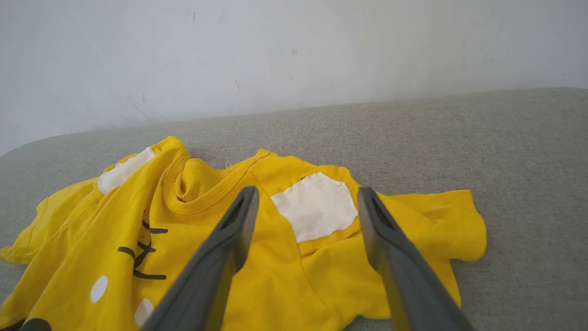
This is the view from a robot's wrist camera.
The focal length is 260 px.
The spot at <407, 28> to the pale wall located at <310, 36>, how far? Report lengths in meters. 0.150
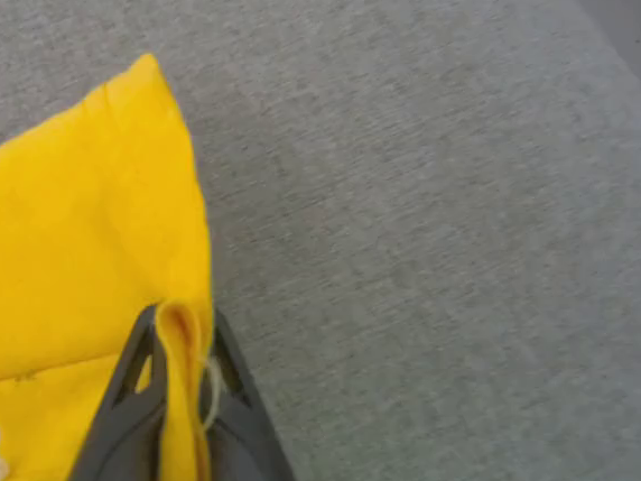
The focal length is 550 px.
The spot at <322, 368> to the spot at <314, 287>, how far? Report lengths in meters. 0.020
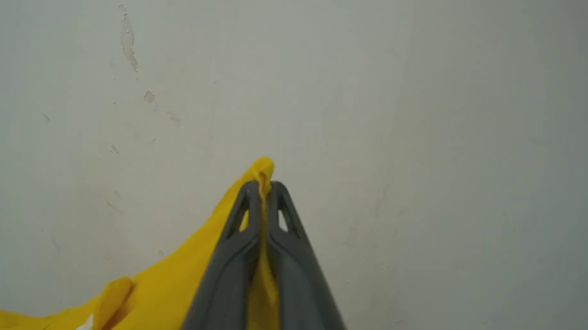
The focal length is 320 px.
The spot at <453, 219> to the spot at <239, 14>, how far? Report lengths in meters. 0.378
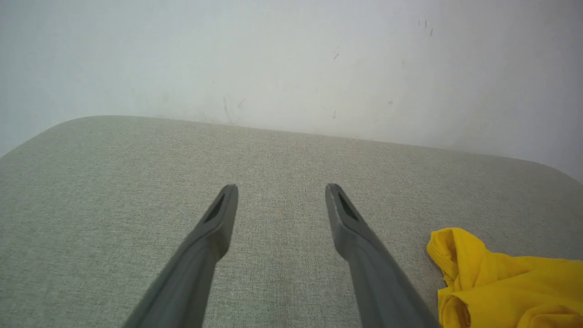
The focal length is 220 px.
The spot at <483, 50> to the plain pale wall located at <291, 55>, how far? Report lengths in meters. 0.411
